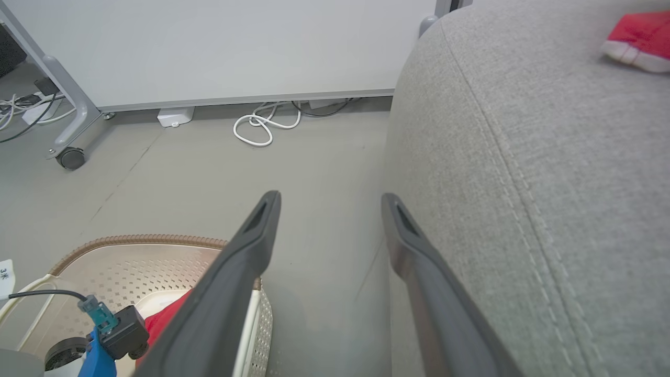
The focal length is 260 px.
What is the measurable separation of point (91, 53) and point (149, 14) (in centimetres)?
22.1

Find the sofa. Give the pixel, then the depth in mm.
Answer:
(549, 183), 107 mm

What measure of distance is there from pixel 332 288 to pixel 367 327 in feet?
0.266

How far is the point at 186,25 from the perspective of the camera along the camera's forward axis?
0.556m

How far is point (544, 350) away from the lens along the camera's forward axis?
0.267 ft

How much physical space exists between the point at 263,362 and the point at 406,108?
34.1 cm

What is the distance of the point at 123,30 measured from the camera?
568mm

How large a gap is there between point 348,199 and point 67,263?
1.464ft

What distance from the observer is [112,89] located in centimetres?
69.2

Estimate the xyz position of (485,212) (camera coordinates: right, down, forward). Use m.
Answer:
(0.073, 0.012, 0.121)

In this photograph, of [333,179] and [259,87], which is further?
[259,87]

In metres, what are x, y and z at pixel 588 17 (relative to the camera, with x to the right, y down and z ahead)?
(0.188, -0.125, 0.174)

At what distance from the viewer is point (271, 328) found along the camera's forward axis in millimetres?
357

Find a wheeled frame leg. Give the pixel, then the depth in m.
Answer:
[67,157], 0.660 m

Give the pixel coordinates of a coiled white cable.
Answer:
(261,126)

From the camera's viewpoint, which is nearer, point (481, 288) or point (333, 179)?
point (481, 288)

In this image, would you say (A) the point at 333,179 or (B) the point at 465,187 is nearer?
(B) the point at 465,187

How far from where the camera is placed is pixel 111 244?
13.06 inches

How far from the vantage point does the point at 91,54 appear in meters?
0.614

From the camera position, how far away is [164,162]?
66.5 cm
